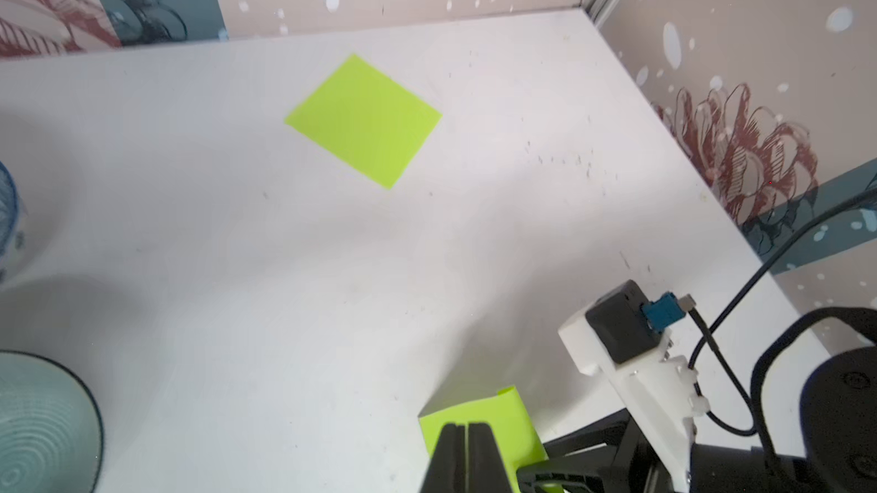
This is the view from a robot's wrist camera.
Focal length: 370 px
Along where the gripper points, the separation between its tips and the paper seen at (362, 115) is 0.335 metres.
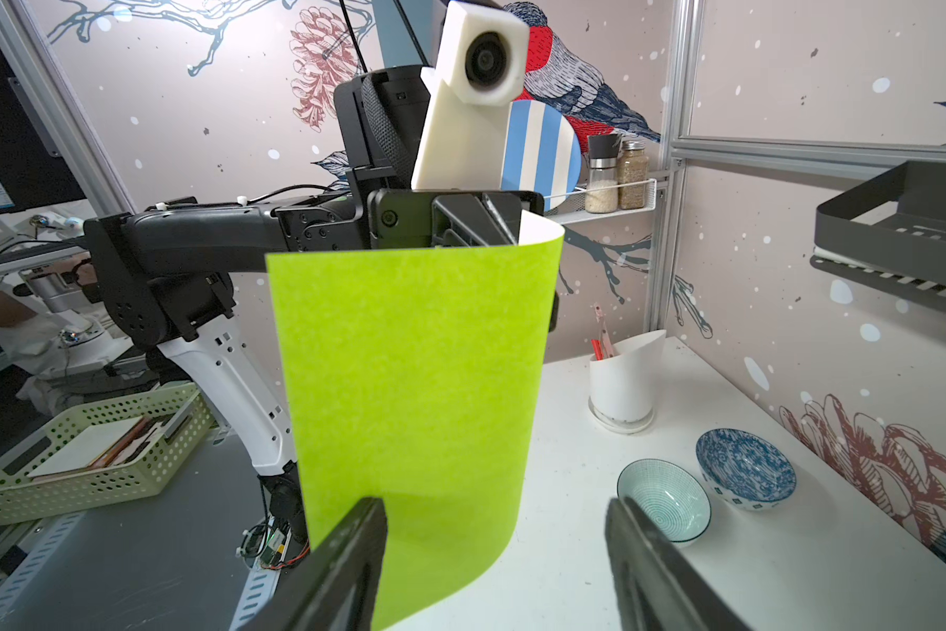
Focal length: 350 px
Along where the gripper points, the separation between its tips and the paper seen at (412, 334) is 0.011 metres.
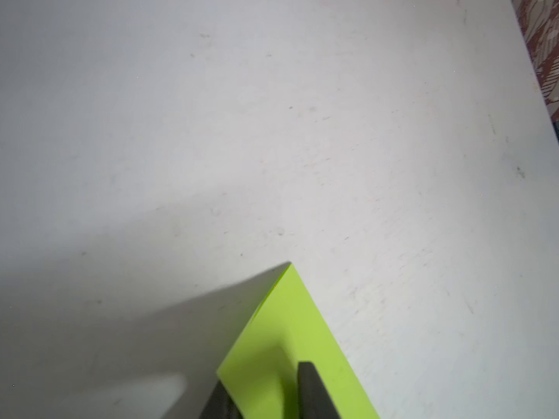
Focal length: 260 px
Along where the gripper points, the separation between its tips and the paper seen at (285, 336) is 0.012 metres.
